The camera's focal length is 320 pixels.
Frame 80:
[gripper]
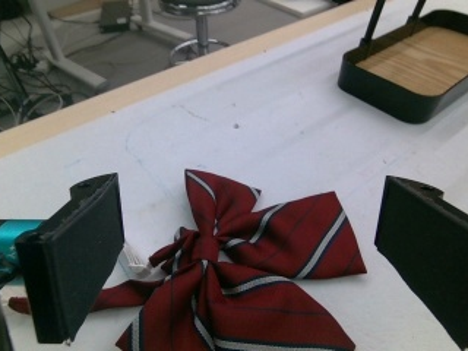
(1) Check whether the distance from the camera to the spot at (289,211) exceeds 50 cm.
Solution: No
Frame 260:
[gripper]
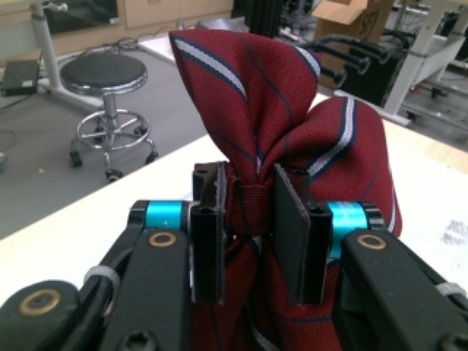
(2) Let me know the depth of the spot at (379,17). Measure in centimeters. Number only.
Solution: 211.7
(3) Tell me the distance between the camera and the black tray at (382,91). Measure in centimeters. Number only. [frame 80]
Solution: 29.3
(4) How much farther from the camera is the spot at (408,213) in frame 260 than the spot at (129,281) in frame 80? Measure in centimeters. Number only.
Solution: 22.4
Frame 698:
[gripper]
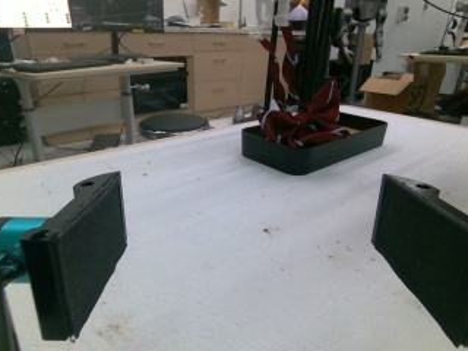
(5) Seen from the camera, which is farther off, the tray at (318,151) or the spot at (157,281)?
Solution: tray at (318,151)
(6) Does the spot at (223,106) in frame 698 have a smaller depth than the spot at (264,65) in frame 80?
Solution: No
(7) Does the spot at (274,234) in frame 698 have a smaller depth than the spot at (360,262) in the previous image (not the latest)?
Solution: No
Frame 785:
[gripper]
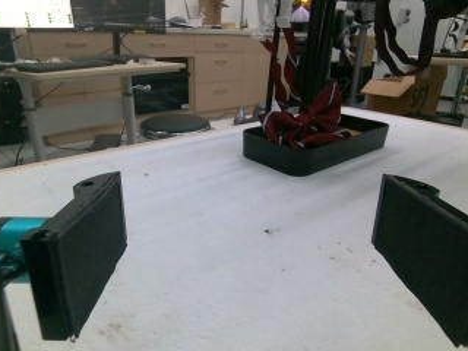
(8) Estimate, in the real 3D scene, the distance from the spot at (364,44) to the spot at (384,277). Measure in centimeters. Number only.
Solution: 388.3
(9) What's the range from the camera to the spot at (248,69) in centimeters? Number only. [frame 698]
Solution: 323.4
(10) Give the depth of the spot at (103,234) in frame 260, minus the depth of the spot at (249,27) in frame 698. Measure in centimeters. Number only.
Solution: -301.0
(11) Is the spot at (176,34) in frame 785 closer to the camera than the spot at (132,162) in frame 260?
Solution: No
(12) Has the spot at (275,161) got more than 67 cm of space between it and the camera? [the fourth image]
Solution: No
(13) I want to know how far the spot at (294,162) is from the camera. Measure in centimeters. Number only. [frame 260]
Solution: 9.1
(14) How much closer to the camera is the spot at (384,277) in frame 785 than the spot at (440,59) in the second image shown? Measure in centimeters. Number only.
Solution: 183.7
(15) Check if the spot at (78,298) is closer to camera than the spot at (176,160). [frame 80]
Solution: Yes
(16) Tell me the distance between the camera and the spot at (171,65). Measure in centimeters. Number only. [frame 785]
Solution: 162.5
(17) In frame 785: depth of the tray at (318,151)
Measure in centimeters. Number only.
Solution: 33.5
